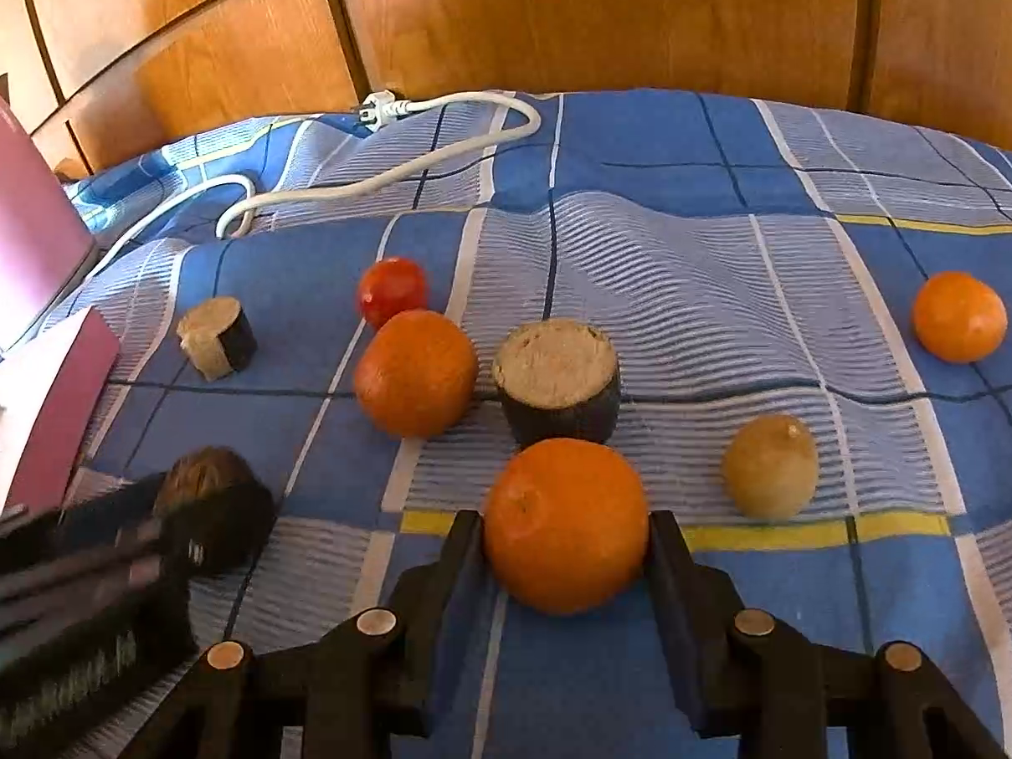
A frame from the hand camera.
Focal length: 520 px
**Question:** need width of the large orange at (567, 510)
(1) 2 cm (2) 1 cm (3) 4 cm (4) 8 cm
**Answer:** (3)

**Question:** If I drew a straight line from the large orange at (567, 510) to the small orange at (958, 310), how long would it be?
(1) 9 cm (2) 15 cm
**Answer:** (2)

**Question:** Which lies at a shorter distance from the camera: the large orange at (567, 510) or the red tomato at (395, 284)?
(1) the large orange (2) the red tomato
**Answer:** (1)

